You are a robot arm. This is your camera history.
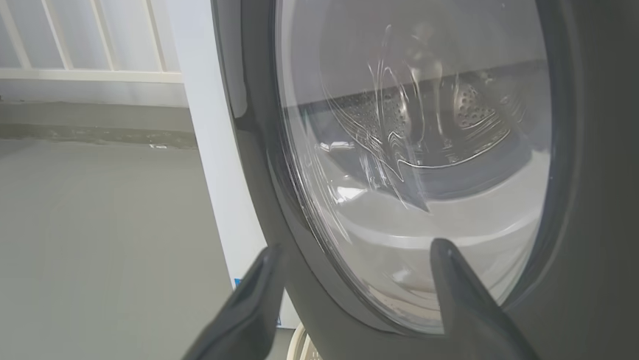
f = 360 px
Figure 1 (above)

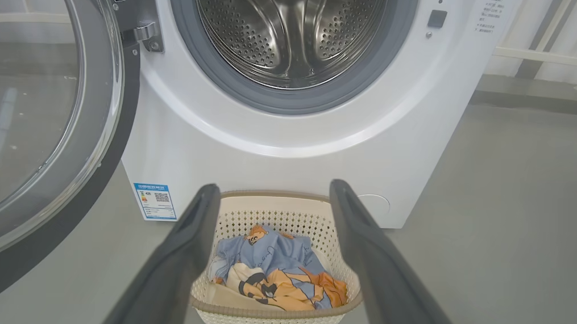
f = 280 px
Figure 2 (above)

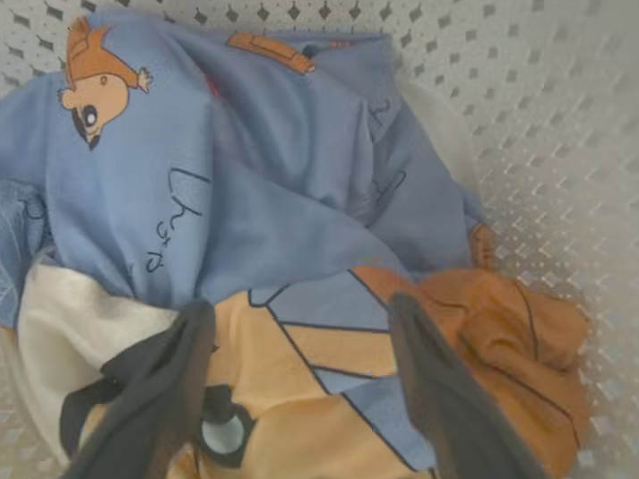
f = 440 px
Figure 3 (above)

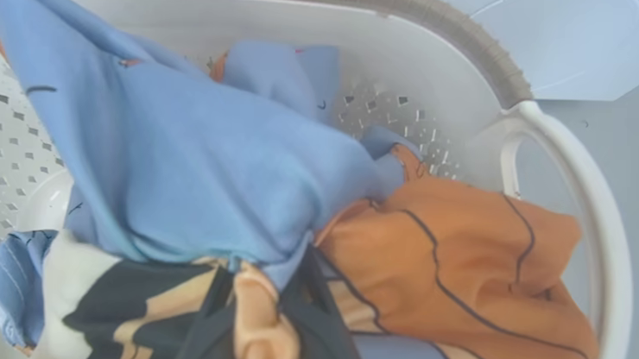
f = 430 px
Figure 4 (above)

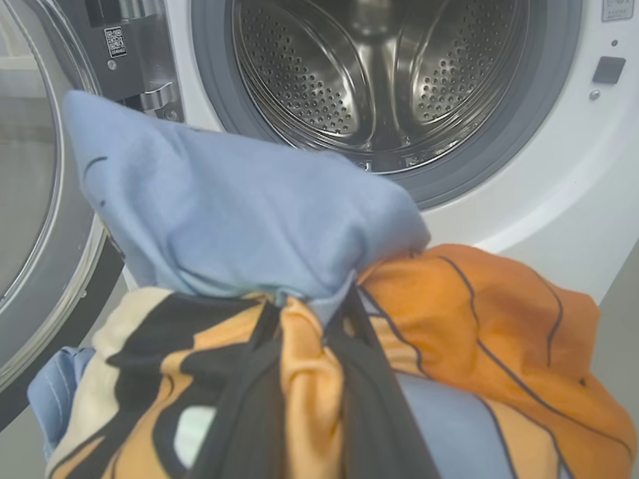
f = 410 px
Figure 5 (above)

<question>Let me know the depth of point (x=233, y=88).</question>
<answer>36.6 cm</answer>
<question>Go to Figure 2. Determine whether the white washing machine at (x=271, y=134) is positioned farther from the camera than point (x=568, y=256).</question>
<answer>Nope</answer>
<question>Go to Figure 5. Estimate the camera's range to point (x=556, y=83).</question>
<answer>33.8 cm</answer>
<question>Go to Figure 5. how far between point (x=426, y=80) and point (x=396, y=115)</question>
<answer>4.4 cm</answer>
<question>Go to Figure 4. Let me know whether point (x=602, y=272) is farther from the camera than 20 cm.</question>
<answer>Nope</answer>
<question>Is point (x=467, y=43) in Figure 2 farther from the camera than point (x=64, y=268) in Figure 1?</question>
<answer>Nope</answer>
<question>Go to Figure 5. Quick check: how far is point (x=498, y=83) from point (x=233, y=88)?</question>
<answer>24.2 cm</answer>
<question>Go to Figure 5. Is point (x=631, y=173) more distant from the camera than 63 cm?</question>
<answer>Nope</answer>
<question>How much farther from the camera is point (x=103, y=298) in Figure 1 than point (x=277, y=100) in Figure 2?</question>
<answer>28.7 cm</answer>
